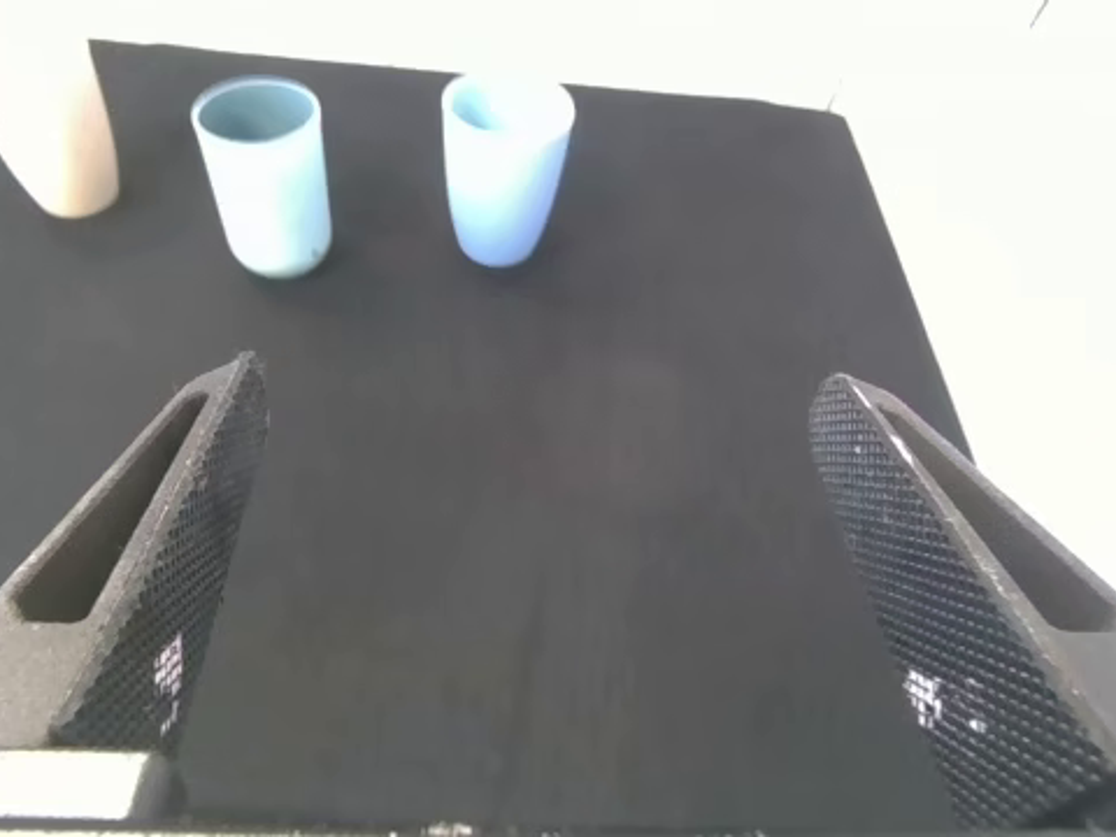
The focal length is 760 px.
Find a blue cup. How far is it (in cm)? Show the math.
Pixel: (505, 168)
Endpoints: (509, 73), (509, 266)
Size in the image = 266 - 73 = 193 px
Physical size: about 11.8 cm
Depth = focal length * physical size / size in the image = 760 * 11.8 / 193 = 46.5 cm
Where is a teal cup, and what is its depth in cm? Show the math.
Pixel: (263, 175)
Endpoints: (252, 79), (272, 277)
Size in the image = sqrt((272 - 252)^2 + (277 - 79)^2) = 199 px
Physical size: about 11.7 cm
Depth = focal length * physical size / size in the image = 760 * 11.7 / 199 = 44.7 cm
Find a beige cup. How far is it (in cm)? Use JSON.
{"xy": [38, 117], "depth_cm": 44.9}
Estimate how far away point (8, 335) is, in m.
0.452
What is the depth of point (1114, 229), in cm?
57.1
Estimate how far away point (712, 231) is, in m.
0.550
